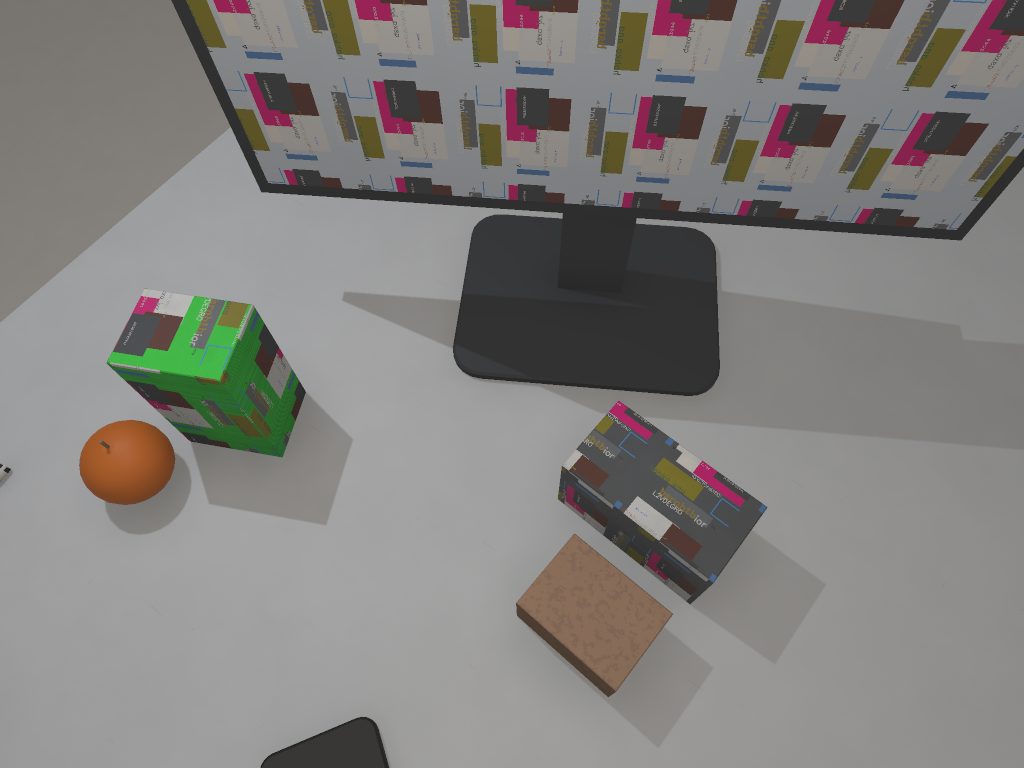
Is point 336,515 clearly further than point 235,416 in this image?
Yes

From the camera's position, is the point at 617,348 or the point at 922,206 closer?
the point at 922,206

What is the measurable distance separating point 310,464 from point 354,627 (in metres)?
0.131

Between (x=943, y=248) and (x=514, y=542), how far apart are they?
470mm

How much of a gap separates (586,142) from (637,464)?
21.2cm

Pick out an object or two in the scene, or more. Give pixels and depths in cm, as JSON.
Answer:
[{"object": "monitor", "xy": [623, 145], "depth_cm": 45.2}]

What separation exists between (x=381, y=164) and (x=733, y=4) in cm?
24.4

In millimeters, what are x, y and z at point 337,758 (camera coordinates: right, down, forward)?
(-111, 238, 451)

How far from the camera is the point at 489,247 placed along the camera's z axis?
63.6 cm

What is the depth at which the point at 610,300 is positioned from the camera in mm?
607

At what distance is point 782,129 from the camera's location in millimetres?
428

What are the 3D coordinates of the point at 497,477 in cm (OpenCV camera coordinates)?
(-1.1, 7.2, 54.5)

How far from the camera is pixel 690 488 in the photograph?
0.463 metres

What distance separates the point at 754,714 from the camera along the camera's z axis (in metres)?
0.466

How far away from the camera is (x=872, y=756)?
1.488 feet

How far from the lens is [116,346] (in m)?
0.455

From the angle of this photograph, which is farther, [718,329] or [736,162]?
[718,329]

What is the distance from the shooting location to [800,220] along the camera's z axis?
19.54 inches
